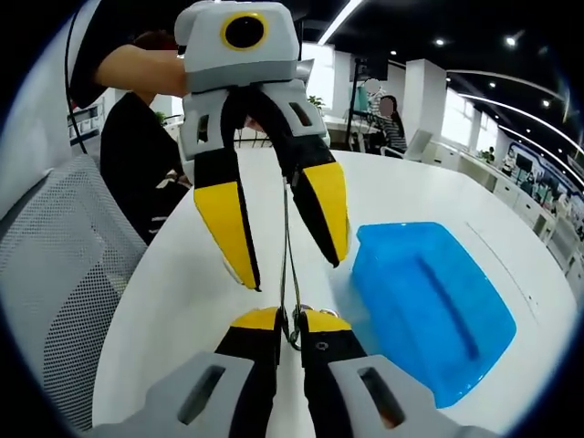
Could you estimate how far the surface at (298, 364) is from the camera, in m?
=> Approximately 0.113 m.
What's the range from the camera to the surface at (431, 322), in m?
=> Approximately 0.131 m.
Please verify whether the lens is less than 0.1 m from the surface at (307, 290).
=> No.
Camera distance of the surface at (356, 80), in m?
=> Approximately 1.399 m.
